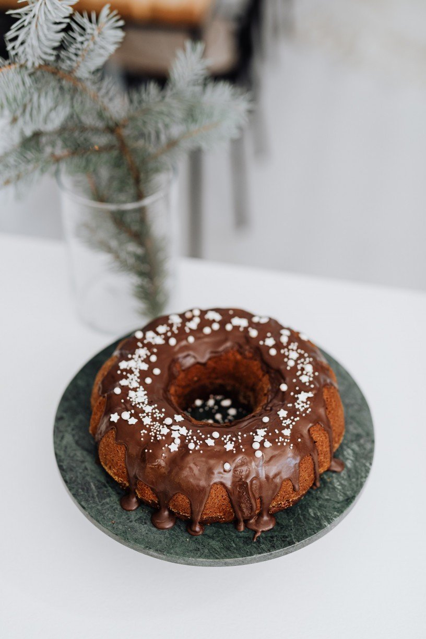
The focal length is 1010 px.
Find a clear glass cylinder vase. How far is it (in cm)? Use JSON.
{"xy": [122, 253], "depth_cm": 116.9}
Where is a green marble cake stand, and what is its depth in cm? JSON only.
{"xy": [214, 534], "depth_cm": 87.9}
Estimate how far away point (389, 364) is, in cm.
114.8
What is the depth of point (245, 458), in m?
0.88
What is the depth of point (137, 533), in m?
0.87
